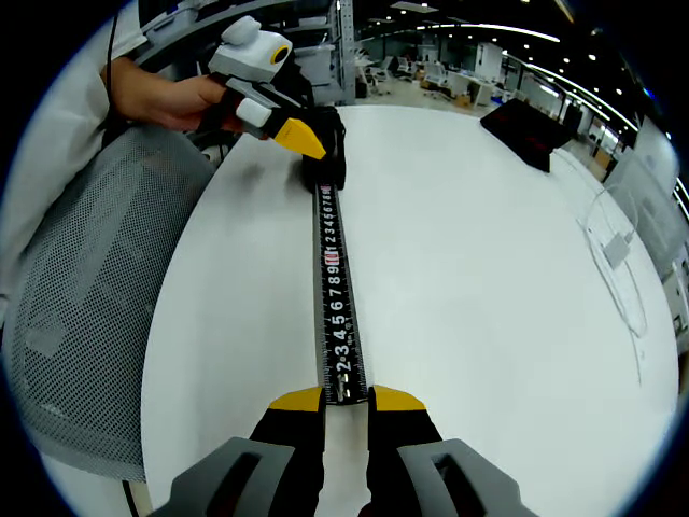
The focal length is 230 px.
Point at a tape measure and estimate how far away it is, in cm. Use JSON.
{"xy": [346, 387], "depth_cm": 11.2}
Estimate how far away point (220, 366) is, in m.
0.14
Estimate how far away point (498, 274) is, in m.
0.17
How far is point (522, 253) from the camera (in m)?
0.19
